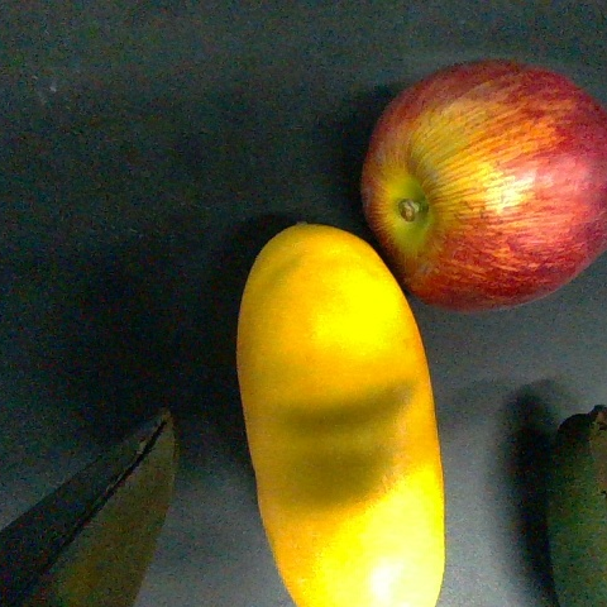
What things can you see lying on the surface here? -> an apple, a long yellow fruit or vegetable, and a dark green item
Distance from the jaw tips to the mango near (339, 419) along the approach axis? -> around 0.6 inches
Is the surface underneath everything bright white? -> no, it's dark grey
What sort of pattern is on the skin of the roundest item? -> red and yellow streaks
